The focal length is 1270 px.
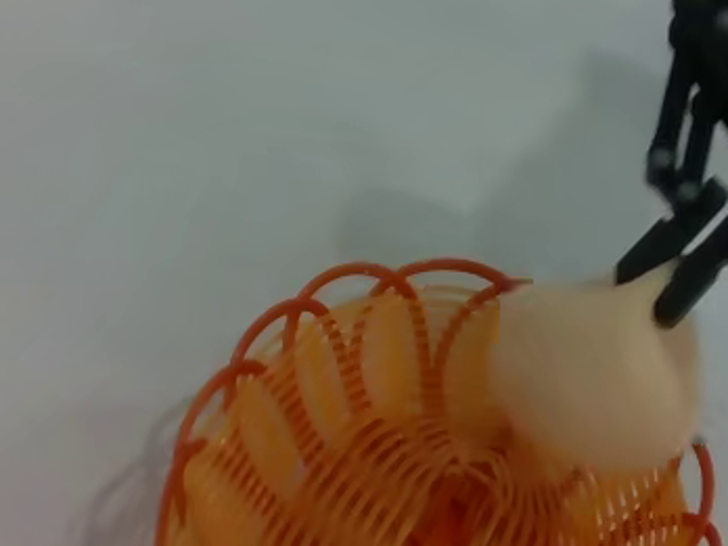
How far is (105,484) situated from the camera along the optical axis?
1.102ft

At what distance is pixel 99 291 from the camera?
383 millimetres

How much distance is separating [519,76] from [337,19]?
83 mm

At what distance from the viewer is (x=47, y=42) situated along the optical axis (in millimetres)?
460

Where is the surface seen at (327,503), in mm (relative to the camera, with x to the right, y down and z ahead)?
(-9, 57, 315)

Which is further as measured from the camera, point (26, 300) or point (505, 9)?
point (505, 9)

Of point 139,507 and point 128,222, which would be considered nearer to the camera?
point 139,507

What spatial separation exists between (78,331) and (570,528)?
0.491 feet

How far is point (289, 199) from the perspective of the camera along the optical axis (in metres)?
0.443

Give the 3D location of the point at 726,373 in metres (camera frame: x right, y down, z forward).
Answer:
(0.130, 0.036, 0.455)

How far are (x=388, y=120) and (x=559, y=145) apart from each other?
0.251 ft

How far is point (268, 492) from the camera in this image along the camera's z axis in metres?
0.307

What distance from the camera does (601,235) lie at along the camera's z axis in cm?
48.9

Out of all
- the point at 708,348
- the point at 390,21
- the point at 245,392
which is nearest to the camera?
the point at 245,392

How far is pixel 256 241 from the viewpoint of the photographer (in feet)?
1.383

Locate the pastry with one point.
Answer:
(588,371)

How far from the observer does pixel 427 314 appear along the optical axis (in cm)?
35.1

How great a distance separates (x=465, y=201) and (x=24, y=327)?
0.179 meters
